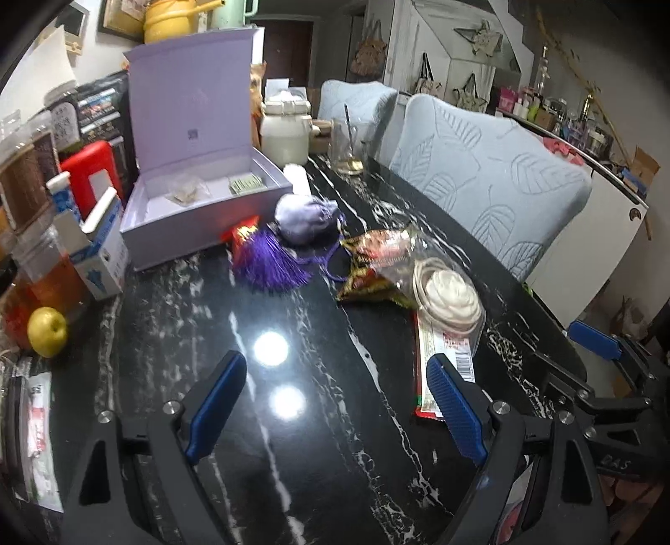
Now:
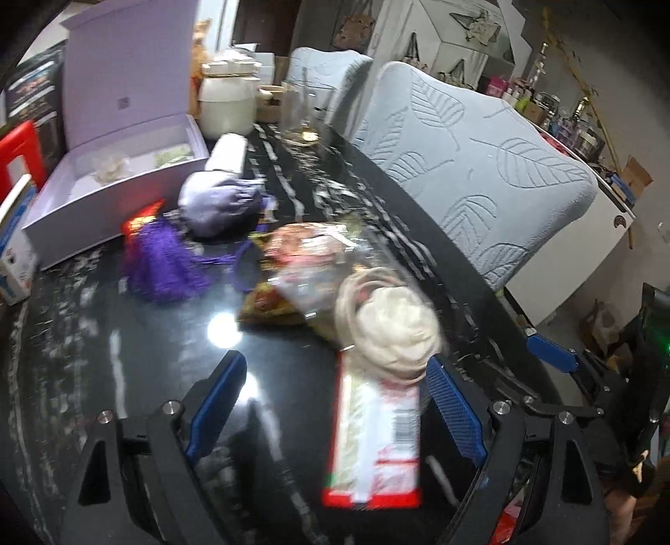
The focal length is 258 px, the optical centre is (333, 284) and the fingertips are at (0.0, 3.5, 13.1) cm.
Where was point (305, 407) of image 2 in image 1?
[394, 354]
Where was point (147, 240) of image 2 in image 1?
[258, 244]
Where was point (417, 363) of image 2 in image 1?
[467, 319]
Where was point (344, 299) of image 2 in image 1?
[416, 277]
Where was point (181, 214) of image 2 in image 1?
[277, 226]
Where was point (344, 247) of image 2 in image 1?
[410, 246]
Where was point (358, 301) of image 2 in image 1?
[423, 279]
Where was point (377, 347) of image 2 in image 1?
[439, 308]
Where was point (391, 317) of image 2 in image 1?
[446, 288]
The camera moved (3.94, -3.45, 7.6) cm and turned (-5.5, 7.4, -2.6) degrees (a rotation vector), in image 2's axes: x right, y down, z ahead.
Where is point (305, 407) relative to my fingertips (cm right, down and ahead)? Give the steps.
Same point in image 1: (394, 354)
Lens distortion: too large to triangulate
Estimated depth ~ 14.6 cm
Right of the camera ~ -1.7 cm
Down from the camera ~ 7.6 cm
From the fingertips = (right, down, depth) - fingertips = (-1.7, 7.6, 14.6) - (0.0, 3.5, 13.1) = (-1.7, 4.1, 1.5) cm
Would closing now pinch that exact spot? no
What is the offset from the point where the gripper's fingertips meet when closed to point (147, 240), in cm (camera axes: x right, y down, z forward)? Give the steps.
Same point in image 1: (258, 244)
Lens distortion: too large to triangulate
Estimated depth ~ 16.3 cm
Right of the camera ~ -14.7 cm
Down from the camera ~ -3.4 cm
From the fingertips = (right, down, depth) - fingertips = (-14.7, -3.4, 16.3) - (0.0, 3.5, 13.1) = (-14.7, -6.9, 3.2) cm
Would closing now pinch that exact spot? no
